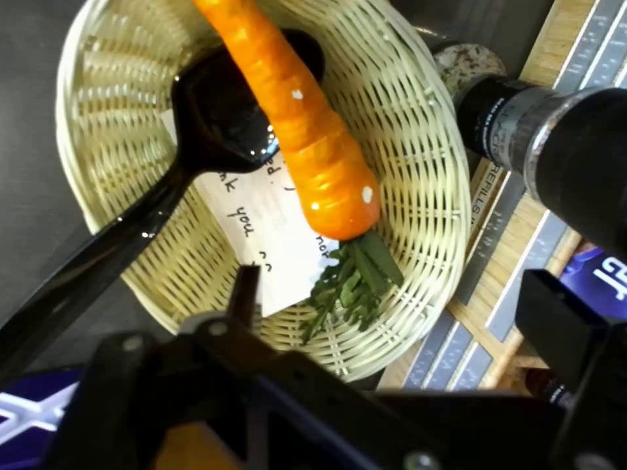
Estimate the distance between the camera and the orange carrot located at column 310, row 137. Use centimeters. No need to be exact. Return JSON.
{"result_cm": 21}

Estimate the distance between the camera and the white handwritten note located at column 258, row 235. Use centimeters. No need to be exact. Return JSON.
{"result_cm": 27}

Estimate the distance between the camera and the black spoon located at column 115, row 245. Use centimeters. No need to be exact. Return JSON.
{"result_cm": 20}

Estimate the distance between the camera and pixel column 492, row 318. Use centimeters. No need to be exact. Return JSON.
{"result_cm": 27}

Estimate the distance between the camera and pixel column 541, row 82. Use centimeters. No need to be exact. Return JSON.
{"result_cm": 25}

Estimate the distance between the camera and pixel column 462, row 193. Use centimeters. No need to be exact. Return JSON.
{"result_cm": 24}

